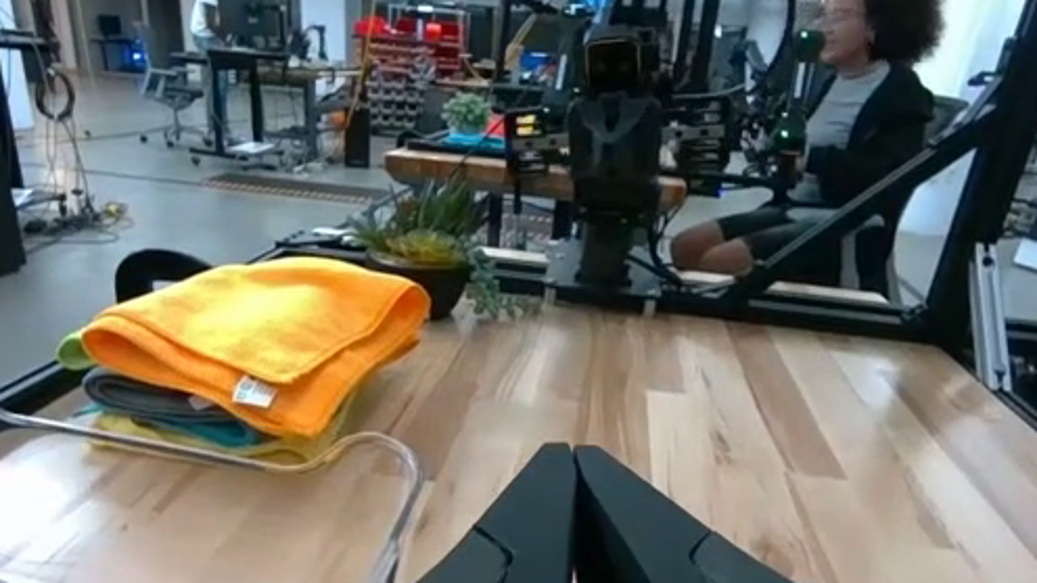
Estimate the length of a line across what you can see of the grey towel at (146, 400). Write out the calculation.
True span ≈ 8.5 cm
Edges: (82, 382), (215, 421)
Span in pixels = sqrt((215 - 82)^2 + (421 - 382)^2) = 139 px
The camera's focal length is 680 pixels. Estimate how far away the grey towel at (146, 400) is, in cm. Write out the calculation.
Depth = focal length * true span / span in pixels = 680 * 8.5 / 139 = 41.6 cm
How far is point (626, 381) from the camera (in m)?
0.589
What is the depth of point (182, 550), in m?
0.349
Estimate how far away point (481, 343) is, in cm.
64.4
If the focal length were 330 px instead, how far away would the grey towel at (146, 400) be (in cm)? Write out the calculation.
Depth = focal length * true span / span in pixels = 330 * 8.5 / 139 = 20.2 cm
